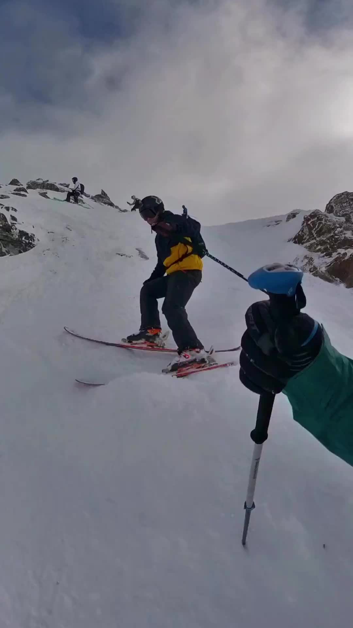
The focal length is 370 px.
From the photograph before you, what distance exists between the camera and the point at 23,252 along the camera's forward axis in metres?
11.2

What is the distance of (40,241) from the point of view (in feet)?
40.3

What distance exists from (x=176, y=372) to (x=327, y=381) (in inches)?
97.9

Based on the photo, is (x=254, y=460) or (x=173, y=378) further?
(x=173, y=378)

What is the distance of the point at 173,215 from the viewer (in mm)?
5293

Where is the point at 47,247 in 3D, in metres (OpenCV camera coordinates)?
(-4.16, -2.15, 11.92)

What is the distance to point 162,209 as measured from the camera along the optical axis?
5.24 m

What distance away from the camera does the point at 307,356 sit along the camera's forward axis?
69.6 inches

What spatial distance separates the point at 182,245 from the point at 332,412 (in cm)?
371

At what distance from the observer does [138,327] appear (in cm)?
626

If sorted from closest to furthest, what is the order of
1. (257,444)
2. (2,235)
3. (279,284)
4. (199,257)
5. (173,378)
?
(279,284), (257,444), (173,378), (199,257), (2,235)

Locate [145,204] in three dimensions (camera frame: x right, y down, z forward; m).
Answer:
(-0.43, -1.53, 5.18)

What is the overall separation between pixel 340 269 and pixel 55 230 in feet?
33.2

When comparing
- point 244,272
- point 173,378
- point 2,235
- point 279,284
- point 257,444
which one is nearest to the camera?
point 279,284

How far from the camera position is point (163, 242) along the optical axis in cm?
562

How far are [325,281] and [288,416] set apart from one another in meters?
10.1

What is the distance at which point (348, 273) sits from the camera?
11.9 m

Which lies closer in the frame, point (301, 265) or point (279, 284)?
point (279, 284)

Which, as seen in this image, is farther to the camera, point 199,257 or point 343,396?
point 199,257

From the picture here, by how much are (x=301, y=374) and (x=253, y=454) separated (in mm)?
583

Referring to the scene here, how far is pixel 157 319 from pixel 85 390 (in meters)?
2.10

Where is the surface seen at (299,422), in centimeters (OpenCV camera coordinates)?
(65, 57, 195)

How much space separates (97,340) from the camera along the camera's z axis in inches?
210
